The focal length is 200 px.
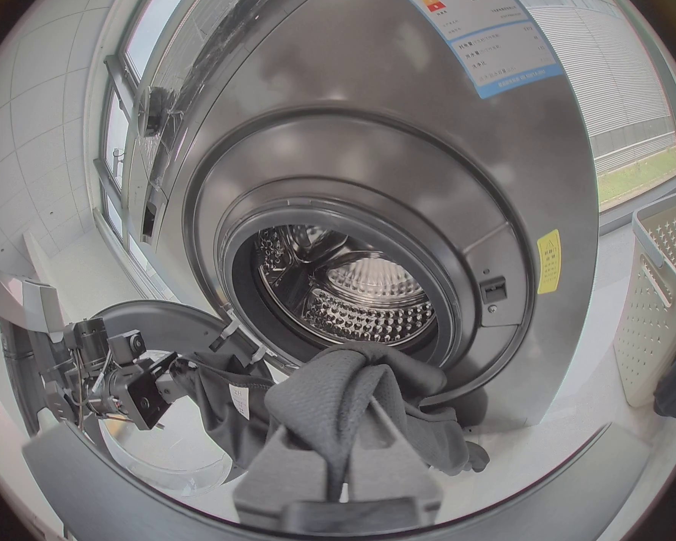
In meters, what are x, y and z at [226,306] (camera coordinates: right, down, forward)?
(-0.202, 0.066, 0.325)

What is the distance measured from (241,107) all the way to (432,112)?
13.3 cm

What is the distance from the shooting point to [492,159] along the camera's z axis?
0.289ft

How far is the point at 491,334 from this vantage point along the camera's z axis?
16.3cm

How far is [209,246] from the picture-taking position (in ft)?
0.78

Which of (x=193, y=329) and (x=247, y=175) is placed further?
(x=193, y=329)

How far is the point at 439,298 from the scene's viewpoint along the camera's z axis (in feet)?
0.53

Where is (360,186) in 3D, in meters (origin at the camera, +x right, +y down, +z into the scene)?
(0.017, -0.060, 0.135)

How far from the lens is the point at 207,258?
255 millimetres

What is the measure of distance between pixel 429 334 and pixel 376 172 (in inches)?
9.69

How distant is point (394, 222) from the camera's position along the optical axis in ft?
0.47

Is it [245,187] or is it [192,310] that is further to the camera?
[192,310]

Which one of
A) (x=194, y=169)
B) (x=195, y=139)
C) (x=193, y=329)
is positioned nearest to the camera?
(x=195, y=139)

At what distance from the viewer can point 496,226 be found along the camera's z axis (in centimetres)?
11.1

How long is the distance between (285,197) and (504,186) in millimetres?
162

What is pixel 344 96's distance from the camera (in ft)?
0.31

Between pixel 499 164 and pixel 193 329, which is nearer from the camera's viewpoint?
pixel 499 164

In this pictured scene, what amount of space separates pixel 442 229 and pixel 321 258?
0.46 meters

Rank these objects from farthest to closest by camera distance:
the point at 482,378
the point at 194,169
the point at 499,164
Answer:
the point at 482,378, the point at 194,169, the point at 499,164

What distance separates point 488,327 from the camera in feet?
0.53

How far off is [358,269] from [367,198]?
424 mm

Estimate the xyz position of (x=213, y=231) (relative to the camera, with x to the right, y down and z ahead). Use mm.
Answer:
(-155, -49, 217)

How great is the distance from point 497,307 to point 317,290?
498mm
